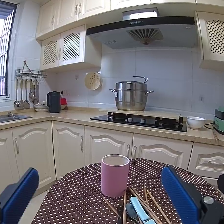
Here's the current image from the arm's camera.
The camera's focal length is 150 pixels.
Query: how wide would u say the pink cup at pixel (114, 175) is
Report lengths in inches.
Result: Somewhere near 2.9 inches.
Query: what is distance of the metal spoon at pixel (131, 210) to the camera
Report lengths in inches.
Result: The camera is 12.1 inches from the metal spoon at pixel (131, 210).
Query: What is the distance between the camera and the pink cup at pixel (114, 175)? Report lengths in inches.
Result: Roughly 15.4 inches from the viewpoint.
